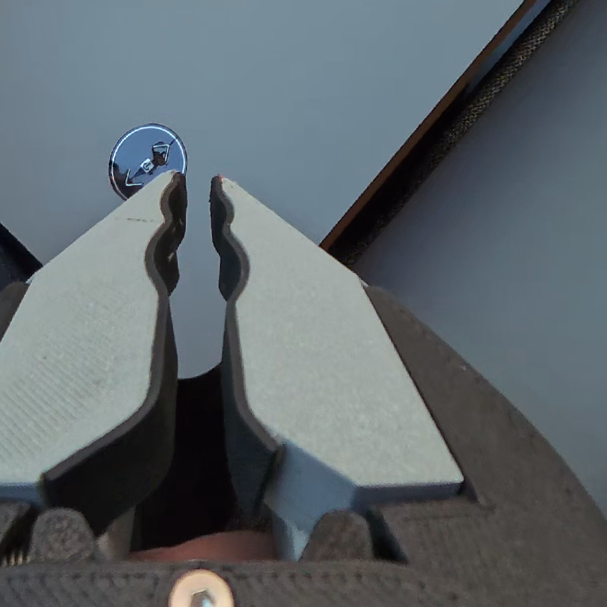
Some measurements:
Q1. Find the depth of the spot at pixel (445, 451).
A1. About 3.0 in.

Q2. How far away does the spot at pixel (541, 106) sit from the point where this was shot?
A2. About 10.1 in.

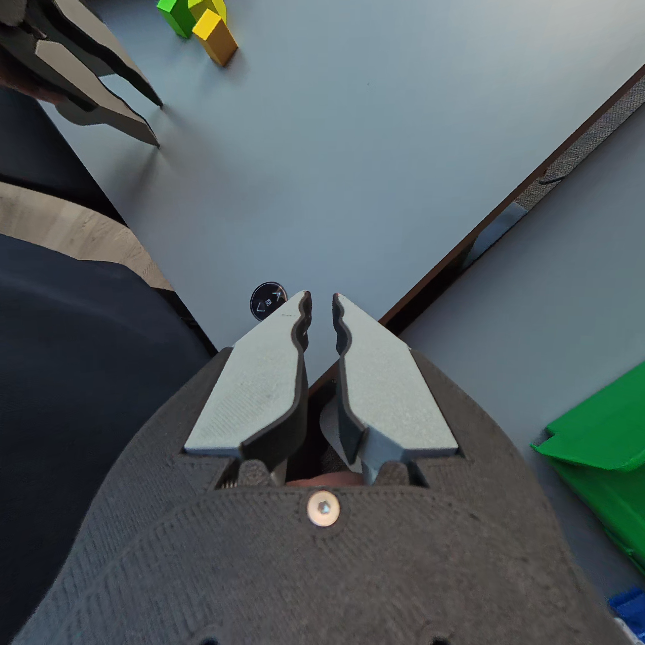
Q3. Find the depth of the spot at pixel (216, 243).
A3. About 9.9 in.

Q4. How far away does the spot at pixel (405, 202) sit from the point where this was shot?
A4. About 7.9 in.

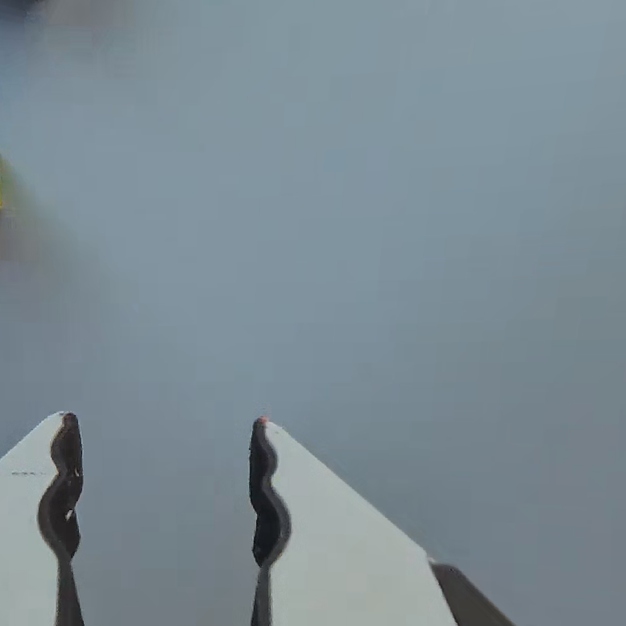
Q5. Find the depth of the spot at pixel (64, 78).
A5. About 11.0 in.

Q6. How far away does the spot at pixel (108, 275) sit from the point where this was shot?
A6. About 10.4 in.

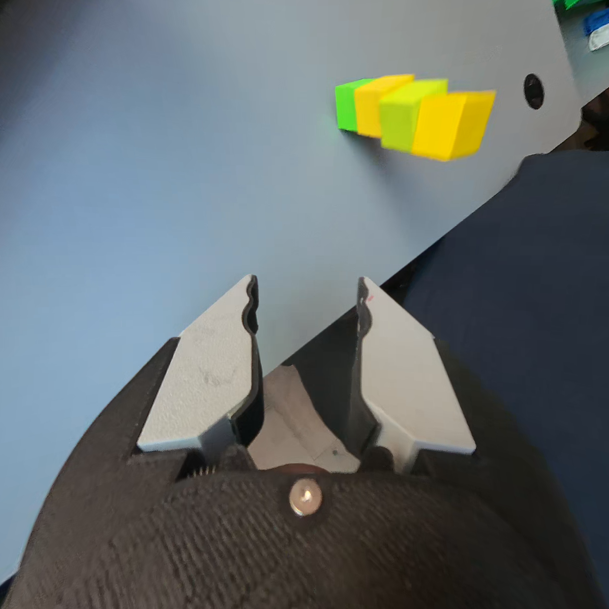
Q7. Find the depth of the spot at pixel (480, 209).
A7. About 10.1 in.

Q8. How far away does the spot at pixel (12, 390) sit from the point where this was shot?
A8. About 5.6 in.

